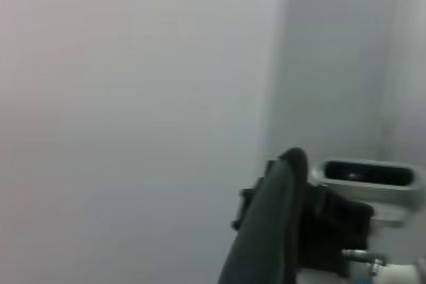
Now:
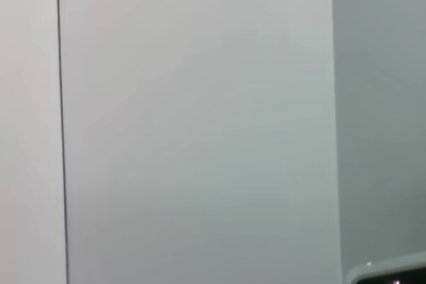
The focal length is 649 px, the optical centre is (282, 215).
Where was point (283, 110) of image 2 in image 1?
[211, 51]
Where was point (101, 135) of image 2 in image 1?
[7, 46]
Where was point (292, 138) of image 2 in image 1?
[216, 82]
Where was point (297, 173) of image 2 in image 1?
[217, 120]
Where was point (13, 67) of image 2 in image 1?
out of view
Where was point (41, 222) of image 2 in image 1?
out of view
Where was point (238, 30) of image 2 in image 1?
out of view
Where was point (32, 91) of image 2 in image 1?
out of view
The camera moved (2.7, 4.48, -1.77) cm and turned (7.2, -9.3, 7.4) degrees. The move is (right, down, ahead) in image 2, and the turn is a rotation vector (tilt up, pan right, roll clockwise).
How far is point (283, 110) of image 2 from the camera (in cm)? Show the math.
Match in image 1: (211, 51)
Lens distortion: small
With the camera's turn undone = (211, 51) rotated by (-7.2, 9.3, -7.4) degrees = (302, 140)
Shift in y = 140 - 110 = 30 px
Pixels from centre = 140 - 215 = -75 px
Depth = (focal length × move down - pixels from centre × move ahead) / shift = (649 × 4.48 - (-75) × (-1.77)) / 30 = (2907.52 - 132.75) / 30 = 2774.77 / 30 = 92.5 cm
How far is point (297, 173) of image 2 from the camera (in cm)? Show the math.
Match in image 1: (217, 120)
Lens distortion: small
With the camera's turn undone = (217, 120) rotated by (-7.2, 9.3, -7.4) degrees = (316, 205)
Shift in y = 205 - 173 = 32 px
Pixels from centre = 205 - 215 = -10 px
Depth = (focal length × move down - pixels from centre × move ahead) / shift = (649 × 4.48 - (-10) × (-1.77)) / 32 = (2907.52 - 17.7) / 32 = 2889.82 / 32 = 90.3 cm
